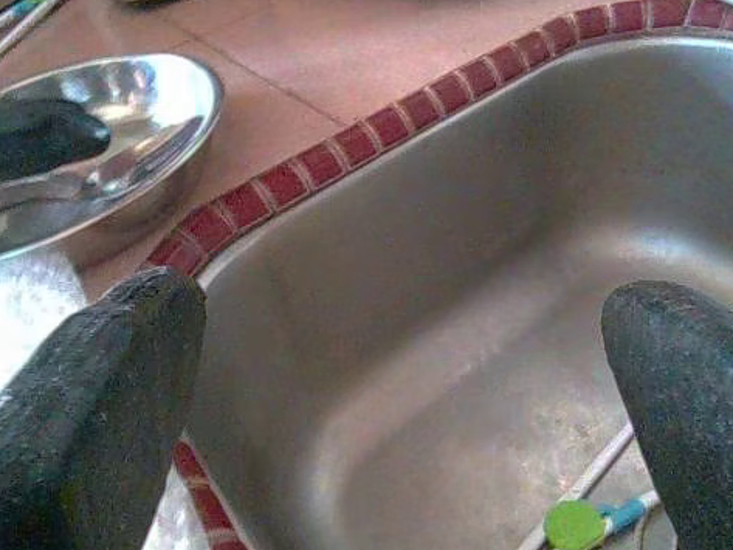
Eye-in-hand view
Input: State how much farther from the camera the spot at pixel x=227, y=110 is than the spot at pixel x=149, y=282.
A) 0.477 metres
B) 0.233 metres
Output: B
Input: I want the one farther from the camera, the spot at pixel x=631, y=479 or the spot at pixel x=27, y=160.
A) the spot at pixel x=27, y=160
B) the spot at pixel x=631, y=479
Output: B
Input: Which is closest to the camera between the spot at pixel x=609, y=355 and the spot at pixel x=670, y=419?
A) the spot at pixel x=609, y=355
B) the spot at pixel x=670, y=419
Output: B
Input: Tell me the distance from the viewpoint to the spot at pixel x=470, y=8.
A) 0.592 metres
B) 0.216 metres
C) 0.358 metres
D) 0.131 metres
Output: C
Input: What distance is there between the spot at pixel x=149, y=282 and the spot at pixel x=631, y=479?
A) 1.164 metres
B) 0.591 metres
C) 2.293 metres
D) 0.300 metres
Output: D
Input: Between the spot at pixel x=670, y=419 and the spot at pixel x=609, y=355, how far is it?
Output: 0.021 metres.
